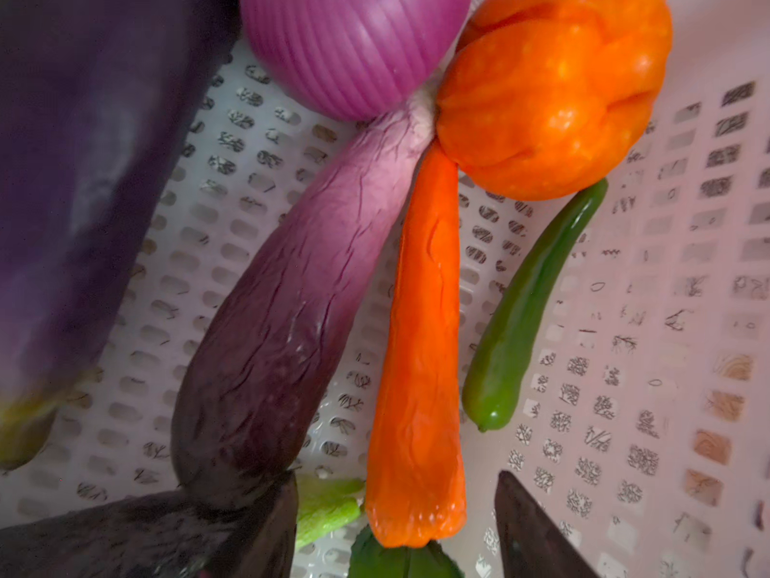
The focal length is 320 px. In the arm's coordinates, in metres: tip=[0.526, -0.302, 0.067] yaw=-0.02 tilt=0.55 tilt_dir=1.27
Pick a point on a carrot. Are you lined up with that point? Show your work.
Carrot: pixel (417, 492)
Going straight down, the gripper lands at: (392, 476)
Gap right in the image: about 0.007 m
Gap up in the image: about -0.004 m
Image right, in the arm's axes = (cos(yaw), sin(yaw)) = (cos(-0.02), sin(-0.02)) = (1.000, -0.020)
Image up, in the arm's axes = (-sin(yaw), cos(yaw)) = (0.020, 1.000)
Move = gap right * image right + gap up * image up = 0.007 * (1.000, -0.020) + (-0.004) * (0.020, 1.000) = (0.007, -0.004) m
Goal = tip + move = (0.526, -0.302) + (0.007, -0.004) = (0.533, -0.306) m
Distance to move = sqrt(0.007^2 + (-0.004)^2) = 0.008 m
Lined up (within 0.02 m)? 0.008 < 0.02, so yes
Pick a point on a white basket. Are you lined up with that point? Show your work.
White basket: pixel (712, 306)
Going straight down, the gripper lands at: (392, 476)
Gap right in the image: about 0.081 m
Gap up in the image: about 0.050 m
Image right, in the arm's axes = (cos(yaw), sin(yaw)) = (cos(-0.02), sin(-0.02)) = (1.000, -0.020)
Image up, in the arm's axes = (-sin(yaw), cos(yaw)) = (0.020, 1.000)
Move = gap right * image right + gap up * image up = 0.081 * (1.000, -0.020) + 0.050 * (0.020, 1.000) = (0.082, 0.048) m
Goal = tip + move = (0.526, -0.302) + (0.082, 0.048) = (0.608, -0.254) m
Distance to move = sqrt(0.082^2 + 0.048^2) = 0.095 m
Lined up (within 0.02 m)? 0.095 >= 0.02, so no
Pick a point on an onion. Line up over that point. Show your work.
Onion: pixel (350, 55)
Going straight down, the gripper lands at: (392, 476)
Gap right in the image: about -0.015 m
Gap up in the image: about 0.111 m
Image right, in the arm's axes = (cos(yaw), sin(yaw)) = (cos(-0.02), sin(-0.02)) = (1.000, -0.020)
Image up, in the arm's axes = (-sin(yaw), cos(yaw)) = (0.020, 1.000)
Move = gap right * image right + gap up * image up = -0.015 * (1.000, -0.020) + 0.111 * (0.020, 1.000) = (-0.013, 0.111) m
Goal = tip + move = (0.526, -0.302) + (-0.013, 0.111) = (0.513, -0.191) m
Distance to move = sqrt((-0.013)^2 + 0.111^2) = 0.112 m
Lined up already (within 0.02 m)? 0.112 >= 0.02, so no
